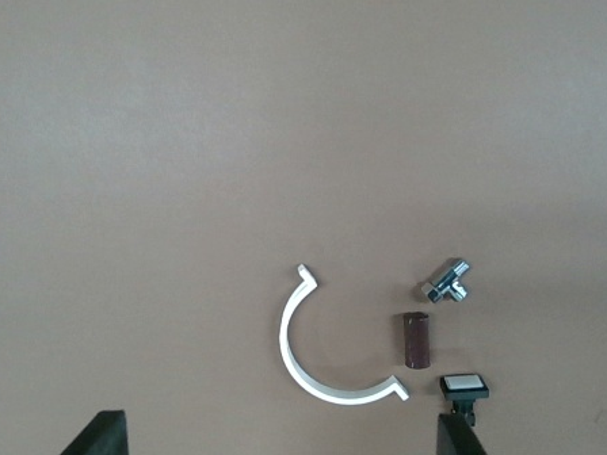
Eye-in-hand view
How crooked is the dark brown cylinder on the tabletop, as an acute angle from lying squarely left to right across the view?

88 degrees

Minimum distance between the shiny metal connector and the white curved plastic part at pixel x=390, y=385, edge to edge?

9 centimetres

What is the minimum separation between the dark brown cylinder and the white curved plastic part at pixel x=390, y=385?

2 centimetres

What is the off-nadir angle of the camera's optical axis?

7 degrees

